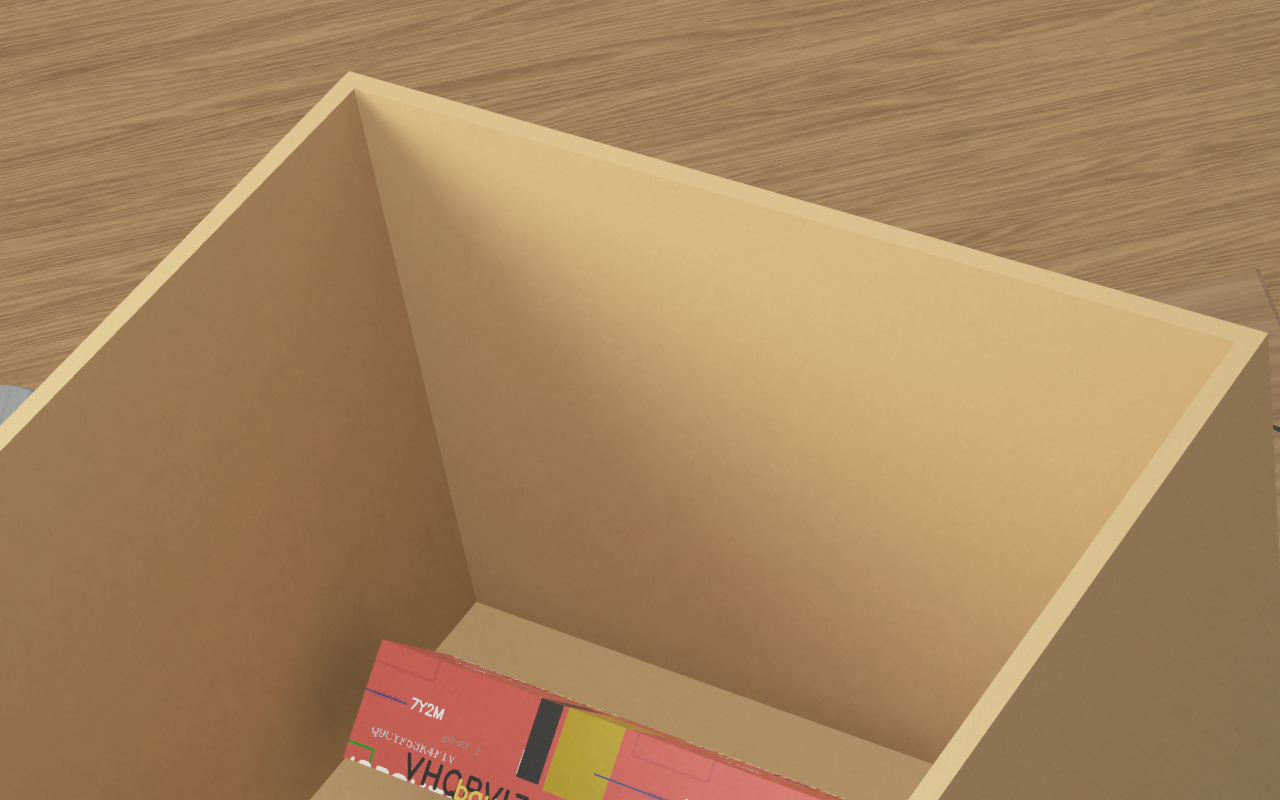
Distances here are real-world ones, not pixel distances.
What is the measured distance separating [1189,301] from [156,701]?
1.357ft

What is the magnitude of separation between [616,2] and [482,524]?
1.70 meters

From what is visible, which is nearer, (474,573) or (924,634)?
(924,634)

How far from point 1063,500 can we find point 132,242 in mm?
1776

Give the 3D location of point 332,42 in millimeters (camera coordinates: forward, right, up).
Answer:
(2987, -228, 265)

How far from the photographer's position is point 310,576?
4.094ft

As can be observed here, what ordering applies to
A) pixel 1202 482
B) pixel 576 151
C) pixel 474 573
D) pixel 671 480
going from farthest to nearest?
pixel 474 573 > pixel 671 480 > pixel 576 151 > pixel 1202 482

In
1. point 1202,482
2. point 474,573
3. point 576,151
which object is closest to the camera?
point 1202,482

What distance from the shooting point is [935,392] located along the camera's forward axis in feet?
3.74

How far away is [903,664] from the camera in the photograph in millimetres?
1232

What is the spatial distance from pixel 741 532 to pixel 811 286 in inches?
4.73

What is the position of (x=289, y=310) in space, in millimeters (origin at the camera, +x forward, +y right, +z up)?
(1198, -104, 27)

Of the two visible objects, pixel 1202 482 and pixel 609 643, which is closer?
pixel 1202 482

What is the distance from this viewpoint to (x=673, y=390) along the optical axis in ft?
3.96

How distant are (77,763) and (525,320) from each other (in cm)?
19.0

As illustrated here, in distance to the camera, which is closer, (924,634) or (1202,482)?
(1202,482)

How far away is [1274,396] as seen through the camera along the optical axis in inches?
53.65

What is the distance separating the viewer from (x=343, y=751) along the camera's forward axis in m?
1.29

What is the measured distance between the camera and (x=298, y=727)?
4.153ft

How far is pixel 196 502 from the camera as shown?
3.884 feet

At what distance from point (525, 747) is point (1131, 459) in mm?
220

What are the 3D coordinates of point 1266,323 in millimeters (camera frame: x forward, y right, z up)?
(1390, 216, 26)

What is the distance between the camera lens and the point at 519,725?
1223 millimetres
